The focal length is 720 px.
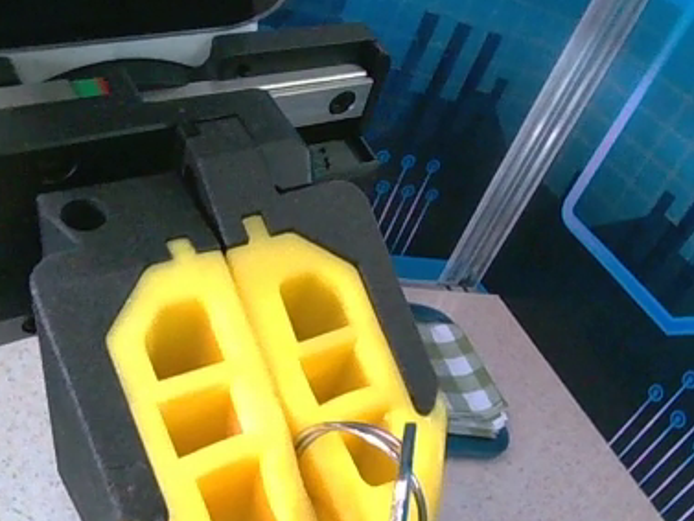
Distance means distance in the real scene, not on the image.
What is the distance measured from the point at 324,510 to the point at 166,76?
0.078m

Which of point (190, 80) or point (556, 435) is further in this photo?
point (556, 435)

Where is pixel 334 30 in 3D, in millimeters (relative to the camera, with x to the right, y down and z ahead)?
(-2, -46, 148)

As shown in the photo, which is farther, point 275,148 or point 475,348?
point 475,348

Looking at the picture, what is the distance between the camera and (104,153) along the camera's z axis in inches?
4.36

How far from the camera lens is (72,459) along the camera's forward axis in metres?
0.107

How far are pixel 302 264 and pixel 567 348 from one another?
0.796 m

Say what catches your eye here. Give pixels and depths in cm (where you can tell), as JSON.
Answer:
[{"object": "keyring", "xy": [359, 429]}, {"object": "slim grey key", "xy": [402, 496], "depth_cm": 8.4}]

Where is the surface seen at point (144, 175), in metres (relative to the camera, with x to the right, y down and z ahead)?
(-0.032, -0.013, 0.116)

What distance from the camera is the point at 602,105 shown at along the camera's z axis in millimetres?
845

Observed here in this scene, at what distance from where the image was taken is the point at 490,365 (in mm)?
821

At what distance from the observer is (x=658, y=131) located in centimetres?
77.5

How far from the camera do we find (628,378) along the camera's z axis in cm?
77.2

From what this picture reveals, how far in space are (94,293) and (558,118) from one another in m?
0.852

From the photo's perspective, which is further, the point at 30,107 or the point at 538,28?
the point at 538,28

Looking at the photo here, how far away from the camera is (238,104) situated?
0.408 ft

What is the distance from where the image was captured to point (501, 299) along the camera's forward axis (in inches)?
37.79

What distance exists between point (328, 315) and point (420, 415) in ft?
0.071
